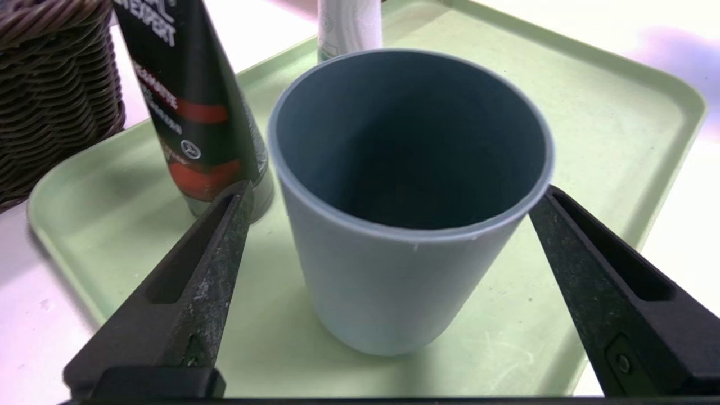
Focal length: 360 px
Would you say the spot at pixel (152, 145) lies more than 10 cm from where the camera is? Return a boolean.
true
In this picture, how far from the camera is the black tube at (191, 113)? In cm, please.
That's 13.1 cm.
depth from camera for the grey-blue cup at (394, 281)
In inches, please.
About 3.6 in from the camera.
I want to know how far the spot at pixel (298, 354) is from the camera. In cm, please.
Looks like 15.6 cm.
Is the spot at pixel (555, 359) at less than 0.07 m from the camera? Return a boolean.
false
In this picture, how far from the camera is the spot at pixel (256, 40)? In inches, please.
It's roughly 12.5 in from the lens.
